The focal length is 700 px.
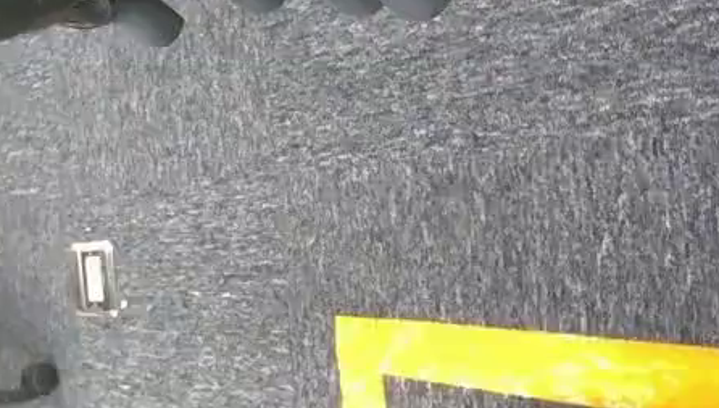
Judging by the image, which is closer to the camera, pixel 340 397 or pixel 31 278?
pixel 340 397

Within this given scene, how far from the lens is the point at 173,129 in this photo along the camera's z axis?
2.727ft

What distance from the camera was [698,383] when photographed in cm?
52.8

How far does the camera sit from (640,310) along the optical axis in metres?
0.55

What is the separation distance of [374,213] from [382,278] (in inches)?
2.42

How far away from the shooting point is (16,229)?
3.387 ft

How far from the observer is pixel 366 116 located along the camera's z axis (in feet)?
2.22

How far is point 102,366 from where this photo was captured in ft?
3.03

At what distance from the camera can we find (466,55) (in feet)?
2.02

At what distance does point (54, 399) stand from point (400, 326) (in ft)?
2.03

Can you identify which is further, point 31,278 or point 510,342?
point 31,278

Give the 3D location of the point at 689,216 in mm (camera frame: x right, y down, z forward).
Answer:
(229, 9, 529)

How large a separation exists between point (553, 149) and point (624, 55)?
84 millimetres

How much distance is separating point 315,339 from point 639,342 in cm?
31.4

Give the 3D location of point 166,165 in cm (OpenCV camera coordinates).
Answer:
(-23.6, -4.8, 83.7)

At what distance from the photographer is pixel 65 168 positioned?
0.96m

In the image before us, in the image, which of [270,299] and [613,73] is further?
[270,299]

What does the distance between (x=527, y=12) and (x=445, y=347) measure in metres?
0.29

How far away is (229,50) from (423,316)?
36.5 centimetres

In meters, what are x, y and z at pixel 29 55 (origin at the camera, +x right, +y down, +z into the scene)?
(-0.496, -0.225, 1.001)

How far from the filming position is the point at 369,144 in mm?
676
